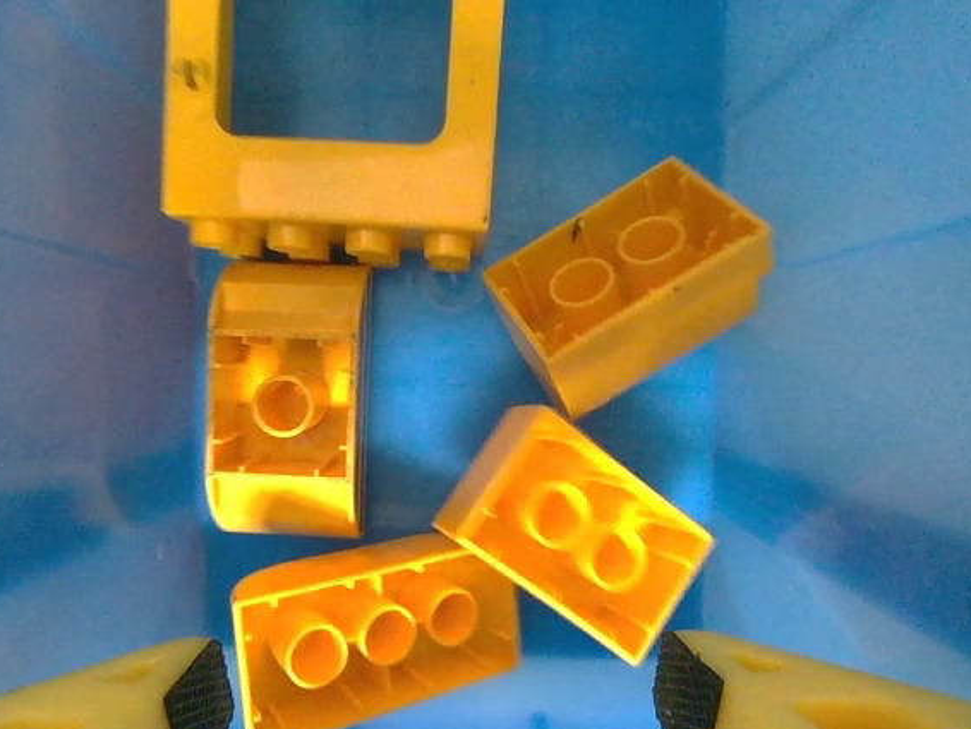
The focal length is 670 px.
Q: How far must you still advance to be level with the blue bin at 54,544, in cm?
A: Roughly 2.0cm ahead of the tips.
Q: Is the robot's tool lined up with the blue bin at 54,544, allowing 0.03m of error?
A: no
